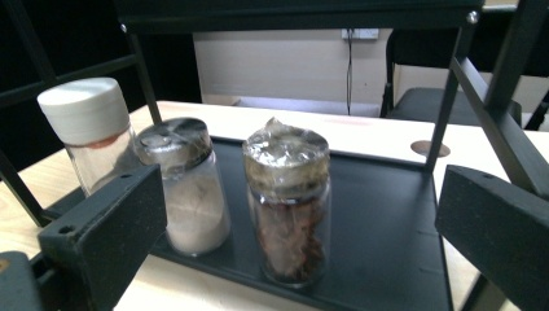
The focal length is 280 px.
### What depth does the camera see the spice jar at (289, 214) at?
194 mm

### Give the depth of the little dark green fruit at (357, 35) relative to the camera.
not found

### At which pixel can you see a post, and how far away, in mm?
(448, 100), 279 mm

